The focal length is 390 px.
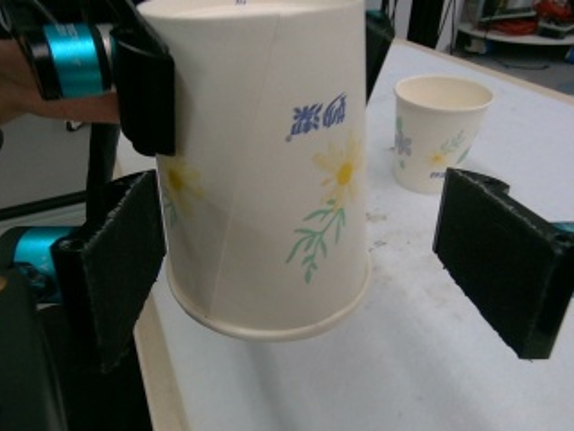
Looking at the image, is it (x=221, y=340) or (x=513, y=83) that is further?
(x=513, y=83)

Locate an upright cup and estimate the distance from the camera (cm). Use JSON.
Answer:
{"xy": [436, 133], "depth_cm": 30.3}

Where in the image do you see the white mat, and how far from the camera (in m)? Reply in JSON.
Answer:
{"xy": [461, 358], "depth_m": 0.219}

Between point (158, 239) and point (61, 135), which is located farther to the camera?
point (61, 135)

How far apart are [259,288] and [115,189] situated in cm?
4.8

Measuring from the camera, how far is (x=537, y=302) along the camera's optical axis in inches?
3.01

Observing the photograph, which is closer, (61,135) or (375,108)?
(375,108)

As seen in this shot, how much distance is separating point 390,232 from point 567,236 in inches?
9.07

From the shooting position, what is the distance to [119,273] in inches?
3.13

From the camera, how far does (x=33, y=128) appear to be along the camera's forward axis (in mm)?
1921

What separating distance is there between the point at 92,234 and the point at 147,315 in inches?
7.54

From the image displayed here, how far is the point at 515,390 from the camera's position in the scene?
0.670 feet

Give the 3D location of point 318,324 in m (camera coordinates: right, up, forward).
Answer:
(0.010, -0.034, 0.122)

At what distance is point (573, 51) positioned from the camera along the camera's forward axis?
2.500 meters

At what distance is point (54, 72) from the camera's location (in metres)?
0.082

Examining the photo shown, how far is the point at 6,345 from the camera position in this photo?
0.052 meters

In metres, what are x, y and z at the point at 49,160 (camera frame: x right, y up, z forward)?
(-1.047, 0.241, 1.660)

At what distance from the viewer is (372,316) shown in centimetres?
24.2

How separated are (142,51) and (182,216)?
0.131 ft

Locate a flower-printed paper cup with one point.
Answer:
(269, 169)
